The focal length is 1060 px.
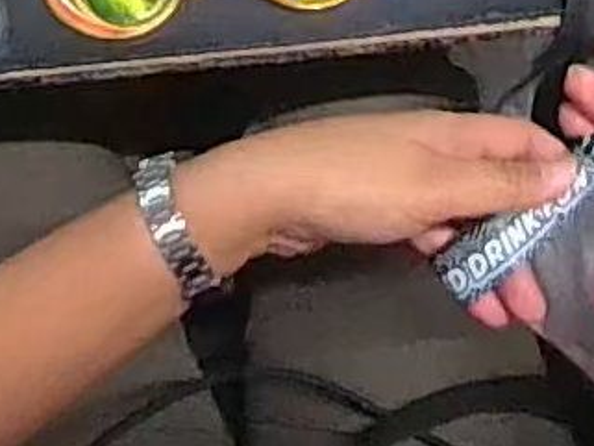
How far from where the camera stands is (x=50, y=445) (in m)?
0.623

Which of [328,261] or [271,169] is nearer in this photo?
[271,169]

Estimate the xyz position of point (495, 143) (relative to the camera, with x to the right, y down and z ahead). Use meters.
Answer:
(0.079, -0.032, 0.424)

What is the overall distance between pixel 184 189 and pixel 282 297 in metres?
0.274

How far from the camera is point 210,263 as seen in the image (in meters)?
0.395

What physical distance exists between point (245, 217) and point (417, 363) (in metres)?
0.276

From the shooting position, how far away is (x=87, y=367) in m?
0.416

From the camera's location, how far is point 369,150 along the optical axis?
0.381 metres

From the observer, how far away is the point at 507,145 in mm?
428

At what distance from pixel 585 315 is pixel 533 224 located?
221mm

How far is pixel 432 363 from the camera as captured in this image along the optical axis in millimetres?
627

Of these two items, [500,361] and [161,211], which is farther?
[500,361]

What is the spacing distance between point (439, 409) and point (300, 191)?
0.716 ft

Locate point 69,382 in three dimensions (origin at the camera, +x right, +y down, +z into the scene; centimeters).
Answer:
(-8.8, 6.1, 41.7)

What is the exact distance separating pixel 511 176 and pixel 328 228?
7.1 cm

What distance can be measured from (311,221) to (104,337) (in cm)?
9.6

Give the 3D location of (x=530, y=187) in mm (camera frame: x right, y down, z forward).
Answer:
(86, -13, 396)

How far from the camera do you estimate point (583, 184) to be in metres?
0.445

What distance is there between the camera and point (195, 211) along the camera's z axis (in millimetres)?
384

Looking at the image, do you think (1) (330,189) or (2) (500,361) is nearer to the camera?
(1) (330,189)

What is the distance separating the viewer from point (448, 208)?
391 mm
